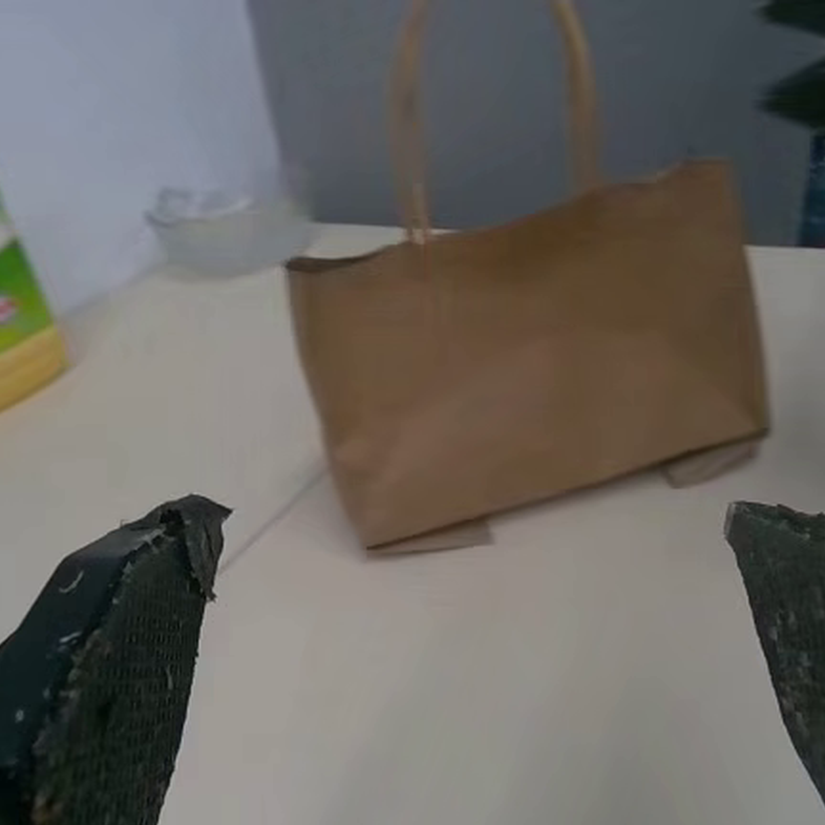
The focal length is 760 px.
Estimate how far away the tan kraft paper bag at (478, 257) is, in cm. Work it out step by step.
Actual size ≈ 19.1 cm
Edges: (293, 307), (732, 189)
Size in pixels = sqrt((732 - 293)^2 + (307 - 189)^2) = 455 px
Depth = focal length * actual size / size in pixels = 760 * 19.1 / 455 = 31.9 cm
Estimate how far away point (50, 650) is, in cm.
6.5
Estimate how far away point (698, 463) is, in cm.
35.2
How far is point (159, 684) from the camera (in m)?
0.080
